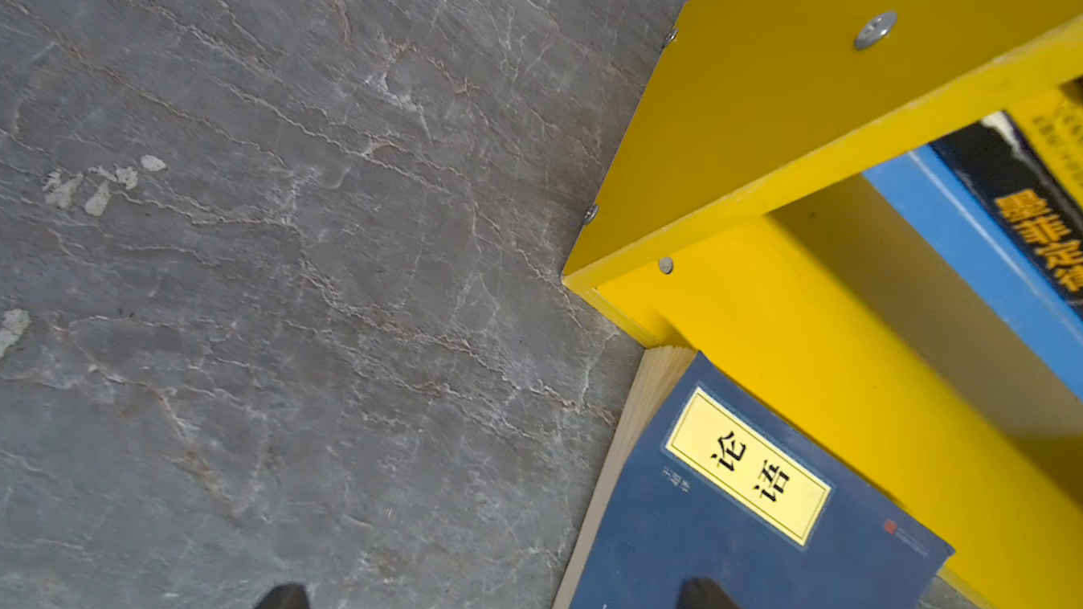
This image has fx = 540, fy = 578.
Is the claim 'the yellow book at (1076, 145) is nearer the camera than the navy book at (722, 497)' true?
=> yes
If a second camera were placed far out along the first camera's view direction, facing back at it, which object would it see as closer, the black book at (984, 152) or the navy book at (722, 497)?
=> the navy book
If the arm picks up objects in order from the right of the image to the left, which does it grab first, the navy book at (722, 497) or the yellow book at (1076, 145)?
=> the yellow book
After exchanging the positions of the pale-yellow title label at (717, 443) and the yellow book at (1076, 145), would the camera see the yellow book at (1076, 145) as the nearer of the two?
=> no
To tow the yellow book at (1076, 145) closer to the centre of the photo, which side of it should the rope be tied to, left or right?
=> left
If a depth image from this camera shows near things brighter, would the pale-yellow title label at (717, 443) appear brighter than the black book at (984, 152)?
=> no
